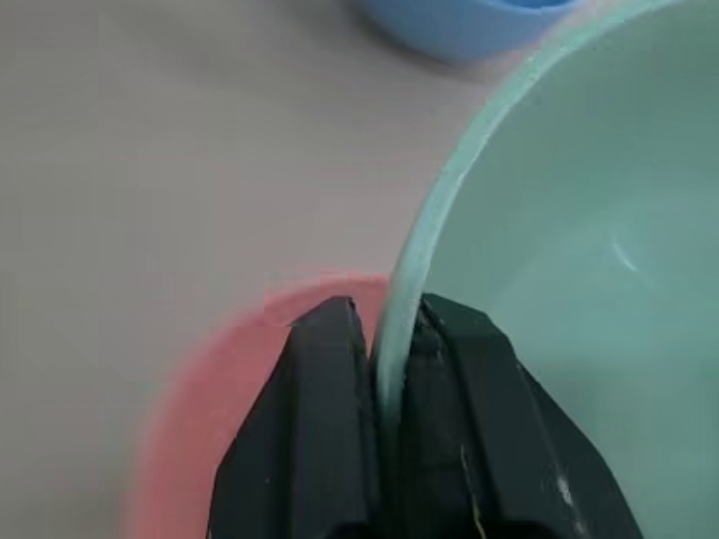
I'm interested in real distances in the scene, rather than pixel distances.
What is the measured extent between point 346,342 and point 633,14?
0.051m

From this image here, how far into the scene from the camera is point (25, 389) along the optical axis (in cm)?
20.0

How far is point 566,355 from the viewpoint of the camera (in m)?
0.123

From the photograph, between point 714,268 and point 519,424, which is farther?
point 714,268

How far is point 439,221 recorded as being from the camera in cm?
8.1

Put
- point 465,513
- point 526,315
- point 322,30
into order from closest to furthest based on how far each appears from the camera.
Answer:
point 465,513, point 526,315, point 322,30

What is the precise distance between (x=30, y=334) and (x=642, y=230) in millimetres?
177

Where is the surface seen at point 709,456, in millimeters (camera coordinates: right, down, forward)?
(65, 35, 133)

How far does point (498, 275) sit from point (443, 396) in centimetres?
4.9

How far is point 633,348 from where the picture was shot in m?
0.128

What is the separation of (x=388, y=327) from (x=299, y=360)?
0.035 ft

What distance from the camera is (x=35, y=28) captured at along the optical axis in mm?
267

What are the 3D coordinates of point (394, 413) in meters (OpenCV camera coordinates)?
(0.004, 0.015, 0.073)

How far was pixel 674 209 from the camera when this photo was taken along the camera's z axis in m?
0.128

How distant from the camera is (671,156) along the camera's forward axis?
0.123m

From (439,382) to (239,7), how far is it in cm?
28.8

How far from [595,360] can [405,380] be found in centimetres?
6.4

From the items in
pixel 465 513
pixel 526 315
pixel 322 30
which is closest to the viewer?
pixel 465 513

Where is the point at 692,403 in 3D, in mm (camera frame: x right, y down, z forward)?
(62, 25, 132)

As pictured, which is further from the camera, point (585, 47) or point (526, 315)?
point (526, 315)

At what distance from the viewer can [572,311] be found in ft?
0.404

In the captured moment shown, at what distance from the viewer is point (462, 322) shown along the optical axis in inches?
3.05
